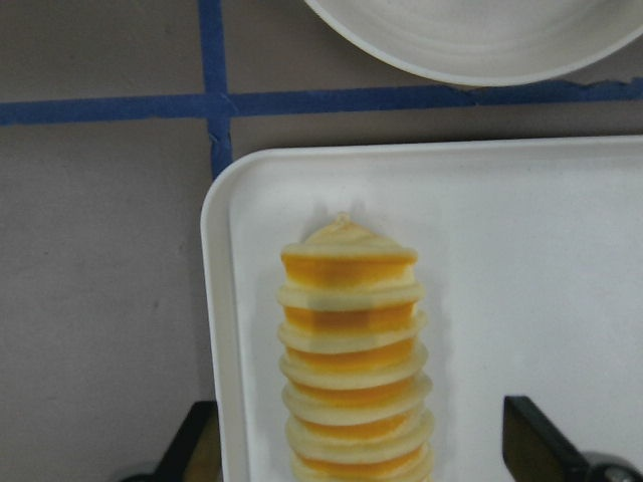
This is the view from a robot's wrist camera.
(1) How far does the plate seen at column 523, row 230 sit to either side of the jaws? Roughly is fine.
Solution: right by 8 centimeters
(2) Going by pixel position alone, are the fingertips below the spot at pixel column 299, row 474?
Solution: no
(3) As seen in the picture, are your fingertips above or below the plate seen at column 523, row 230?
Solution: below
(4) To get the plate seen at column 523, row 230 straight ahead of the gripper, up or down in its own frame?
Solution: up
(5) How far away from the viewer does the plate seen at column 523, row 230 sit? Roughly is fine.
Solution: ~22 centimeters
